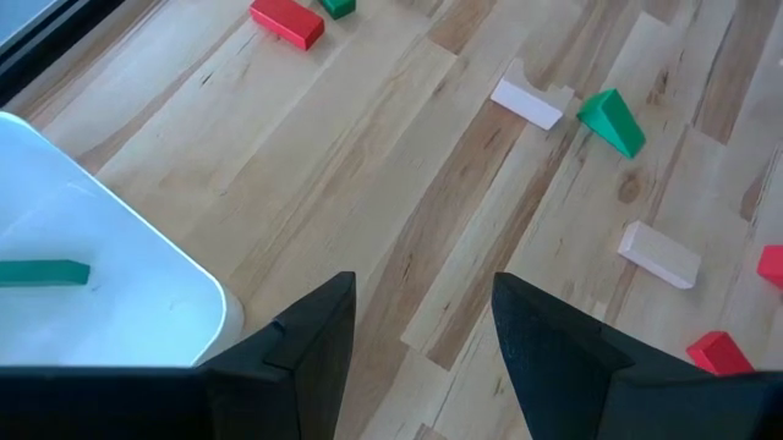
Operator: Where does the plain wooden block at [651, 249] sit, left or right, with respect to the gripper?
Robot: Hmm, right.
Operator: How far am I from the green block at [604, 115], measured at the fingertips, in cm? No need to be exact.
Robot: My estimate: 32 cm.
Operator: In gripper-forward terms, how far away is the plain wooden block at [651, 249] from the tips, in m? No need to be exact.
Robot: Around 0.20 m forward.
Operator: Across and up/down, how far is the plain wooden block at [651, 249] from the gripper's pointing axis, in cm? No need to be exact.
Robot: The gripper should go 20 cm right and 8 cm down.
